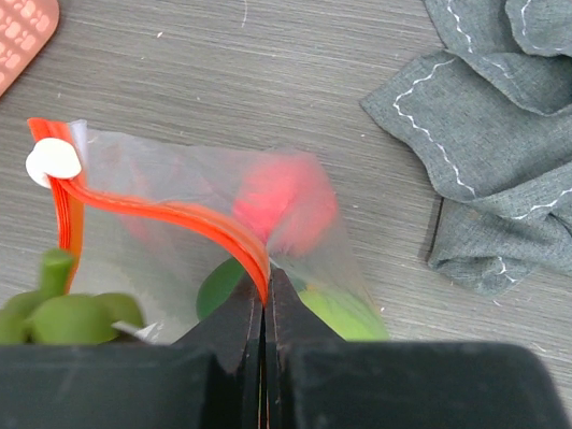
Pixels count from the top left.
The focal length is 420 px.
### Check whether the distance from the camera to pixel 387,28 is below 820 mm.
a. No
b. Yes
b.

### Along the camera's optical axis, how much farther is pixel 460,4 than pixel 384,369?
a. 168 mm
b. 115 mm
c. 245 mm
d. 358 mm
d.

### Quick check: how far is pixel 460,4 from pixel 387,28?
a. 43 mm
b. 69 mm
b.

### Tell me the depth offset from pixel 259,333 to pixel 437,87.
a. 31 mm
b. 290 mm
c. 137 mm
d. 65 mm
b.

### camera to pixel 467,319 distance pls
a. 164 mm
b. 782 mm
c. 358 mm
c.

### depth of pixel 177,136
a. 81 mm
b. 388 mm
c. 178 mm
d. 848 mm
b.

